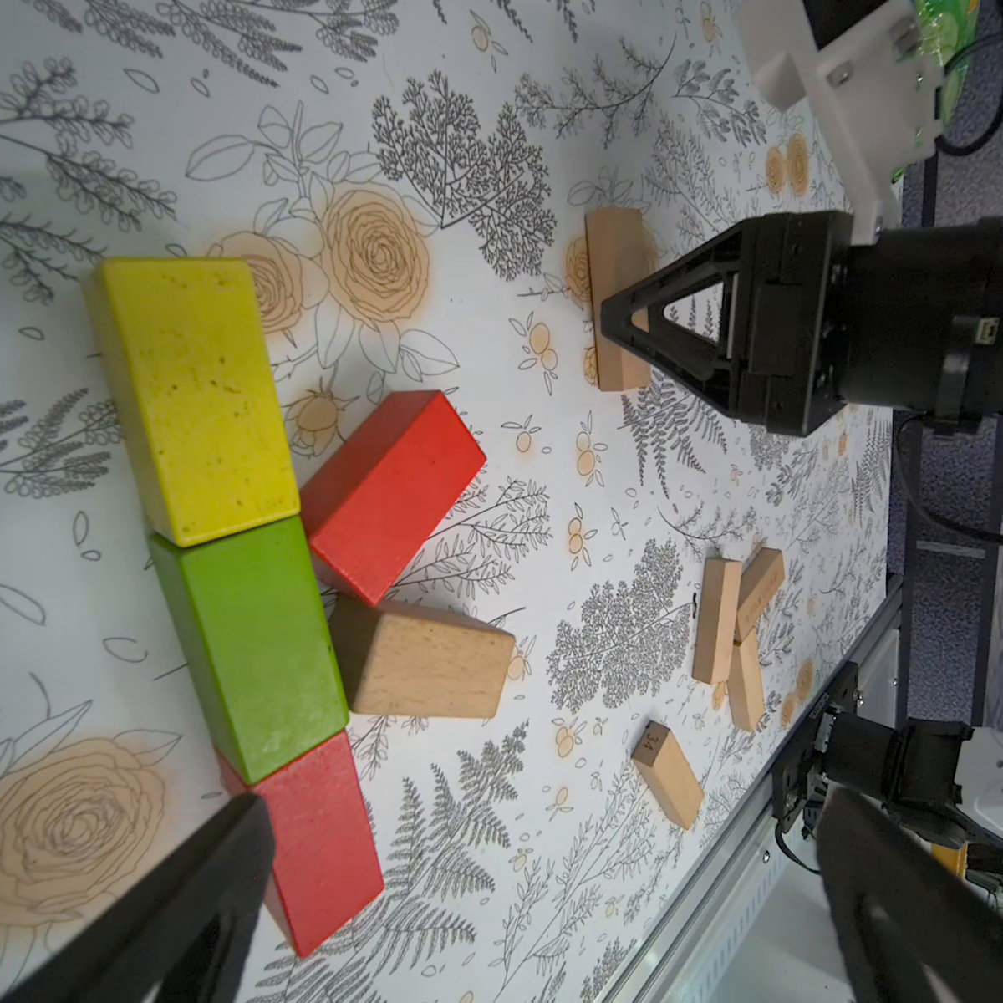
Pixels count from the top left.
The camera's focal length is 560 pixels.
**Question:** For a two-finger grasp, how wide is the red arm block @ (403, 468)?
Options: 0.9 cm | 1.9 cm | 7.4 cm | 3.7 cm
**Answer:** 3.7 cm

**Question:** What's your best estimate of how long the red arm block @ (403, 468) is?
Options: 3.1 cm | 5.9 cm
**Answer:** 5.9 cm

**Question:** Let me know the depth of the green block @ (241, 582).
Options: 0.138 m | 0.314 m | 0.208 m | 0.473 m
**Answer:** 0.138 m

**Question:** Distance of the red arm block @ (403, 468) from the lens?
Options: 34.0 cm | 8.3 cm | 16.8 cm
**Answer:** 16.8 cm

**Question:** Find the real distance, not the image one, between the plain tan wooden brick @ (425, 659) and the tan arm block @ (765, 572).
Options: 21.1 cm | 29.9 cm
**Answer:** 29.9 cm

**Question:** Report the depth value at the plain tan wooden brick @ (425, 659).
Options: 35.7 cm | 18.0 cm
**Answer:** 18.0 cm

